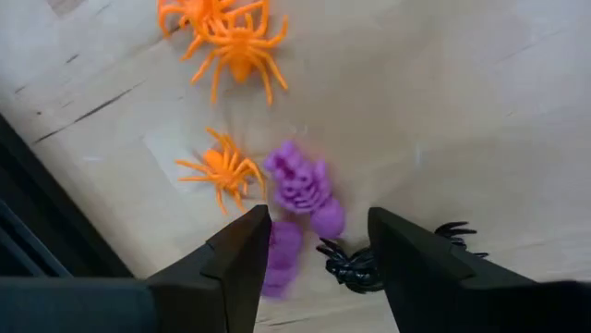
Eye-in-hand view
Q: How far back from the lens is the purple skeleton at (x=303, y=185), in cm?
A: 10 cm
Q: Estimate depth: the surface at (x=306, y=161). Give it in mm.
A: 98 mm
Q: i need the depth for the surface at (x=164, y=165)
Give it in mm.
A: 108 mm
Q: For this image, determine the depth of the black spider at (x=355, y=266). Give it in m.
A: 0.11 m
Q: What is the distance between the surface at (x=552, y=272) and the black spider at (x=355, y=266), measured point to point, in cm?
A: 7 cm
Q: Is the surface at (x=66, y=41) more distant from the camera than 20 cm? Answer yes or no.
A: no
